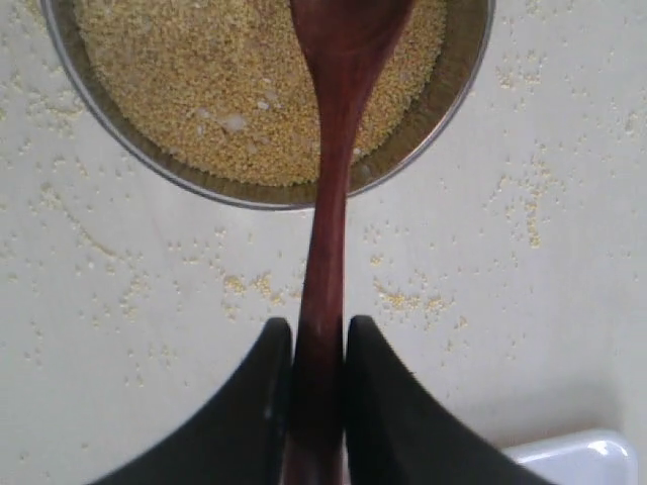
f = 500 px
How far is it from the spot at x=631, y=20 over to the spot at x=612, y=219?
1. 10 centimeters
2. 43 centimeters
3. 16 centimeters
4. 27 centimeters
1
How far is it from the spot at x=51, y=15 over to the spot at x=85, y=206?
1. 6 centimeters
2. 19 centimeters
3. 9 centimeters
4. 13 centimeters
3
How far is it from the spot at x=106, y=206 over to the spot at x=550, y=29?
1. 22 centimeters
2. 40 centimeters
1
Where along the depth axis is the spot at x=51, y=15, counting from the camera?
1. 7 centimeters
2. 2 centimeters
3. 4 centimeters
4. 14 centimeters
4
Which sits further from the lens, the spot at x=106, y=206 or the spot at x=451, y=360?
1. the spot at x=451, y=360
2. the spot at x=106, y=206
1
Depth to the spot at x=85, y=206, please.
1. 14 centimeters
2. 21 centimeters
2
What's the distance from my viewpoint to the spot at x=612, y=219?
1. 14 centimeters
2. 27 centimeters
2
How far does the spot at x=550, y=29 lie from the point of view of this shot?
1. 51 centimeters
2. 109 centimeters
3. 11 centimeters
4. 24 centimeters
4
